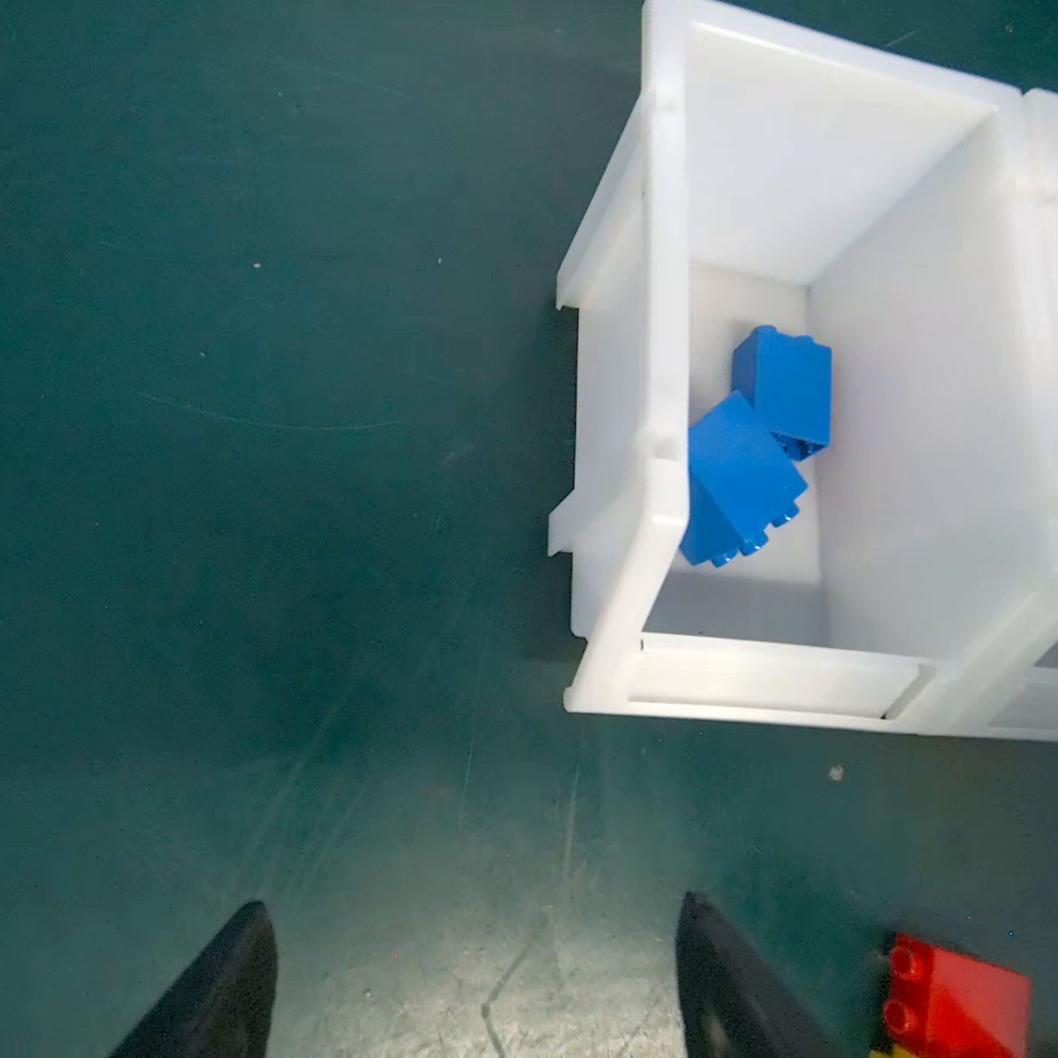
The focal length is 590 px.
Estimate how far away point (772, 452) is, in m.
0.193
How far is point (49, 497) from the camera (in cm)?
18.3
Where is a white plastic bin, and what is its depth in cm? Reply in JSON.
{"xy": [821, 196], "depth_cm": 20.6}
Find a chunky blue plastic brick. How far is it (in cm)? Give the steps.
Location: (779, 365)
Edge pixels: (751, 332), (830, 427)
Size in the image = √((830 − 751)² + (427 − 332)²) = 124 px
Actual size ≈ 4.3 cm
Depth = focal length × actual size / size in the image = 590 × 4.3 / 124 = 20.5 cm
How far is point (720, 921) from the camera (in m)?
0.082
